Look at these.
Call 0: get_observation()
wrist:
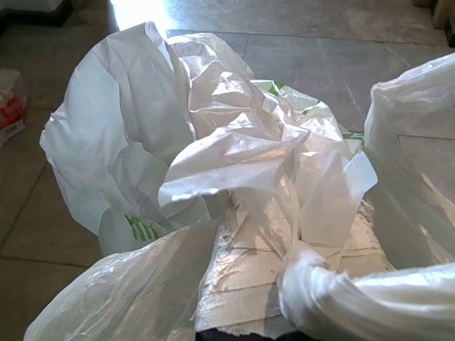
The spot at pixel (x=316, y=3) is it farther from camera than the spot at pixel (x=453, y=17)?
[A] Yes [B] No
A
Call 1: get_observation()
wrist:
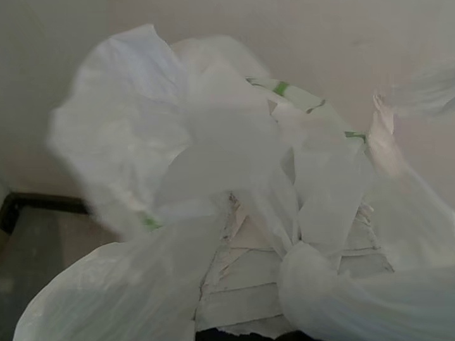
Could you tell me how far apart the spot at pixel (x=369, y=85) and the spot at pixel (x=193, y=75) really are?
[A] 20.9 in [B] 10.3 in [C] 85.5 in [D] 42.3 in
B
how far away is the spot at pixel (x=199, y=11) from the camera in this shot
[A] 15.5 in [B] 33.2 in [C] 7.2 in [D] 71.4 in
A
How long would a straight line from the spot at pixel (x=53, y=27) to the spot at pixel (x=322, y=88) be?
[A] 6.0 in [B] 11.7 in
B
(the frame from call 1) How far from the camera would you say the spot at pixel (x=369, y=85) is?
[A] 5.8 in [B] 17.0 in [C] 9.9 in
B
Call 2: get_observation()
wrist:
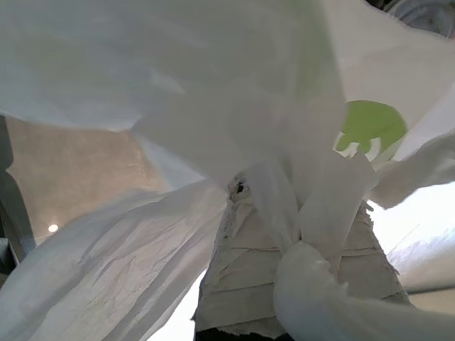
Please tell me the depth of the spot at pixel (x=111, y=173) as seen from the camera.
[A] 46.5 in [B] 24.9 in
B
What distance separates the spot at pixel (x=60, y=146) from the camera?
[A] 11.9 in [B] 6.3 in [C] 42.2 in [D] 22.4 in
D
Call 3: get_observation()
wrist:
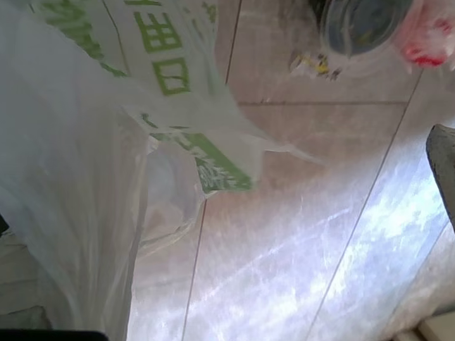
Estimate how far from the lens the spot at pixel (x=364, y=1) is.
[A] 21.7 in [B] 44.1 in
A
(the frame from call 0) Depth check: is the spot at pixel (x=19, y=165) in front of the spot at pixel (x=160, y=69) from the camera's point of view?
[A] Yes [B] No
B
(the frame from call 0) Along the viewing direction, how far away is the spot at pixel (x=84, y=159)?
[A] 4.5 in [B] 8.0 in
B
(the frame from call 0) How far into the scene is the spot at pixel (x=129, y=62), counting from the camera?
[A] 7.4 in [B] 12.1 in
A
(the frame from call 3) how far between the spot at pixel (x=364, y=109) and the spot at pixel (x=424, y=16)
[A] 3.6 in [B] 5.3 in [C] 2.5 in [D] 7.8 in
D
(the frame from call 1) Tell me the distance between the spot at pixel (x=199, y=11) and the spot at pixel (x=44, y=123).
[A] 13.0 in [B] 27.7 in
A
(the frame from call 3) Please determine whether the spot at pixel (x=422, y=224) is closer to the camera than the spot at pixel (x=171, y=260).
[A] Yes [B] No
B
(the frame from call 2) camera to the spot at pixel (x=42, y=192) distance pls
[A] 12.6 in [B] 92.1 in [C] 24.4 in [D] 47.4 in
C
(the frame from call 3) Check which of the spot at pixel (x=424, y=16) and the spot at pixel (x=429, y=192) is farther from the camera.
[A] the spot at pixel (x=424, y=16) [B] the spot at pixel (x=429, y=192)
B
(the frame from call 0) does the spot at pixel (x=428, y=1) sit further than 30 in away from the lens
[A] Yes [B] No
A
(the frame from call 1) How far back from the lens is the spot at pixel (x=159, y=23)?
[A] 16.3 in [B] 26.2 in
A
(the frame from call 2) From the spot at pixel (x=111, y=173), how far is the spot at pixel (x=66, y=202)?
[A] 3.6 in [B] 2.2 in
A
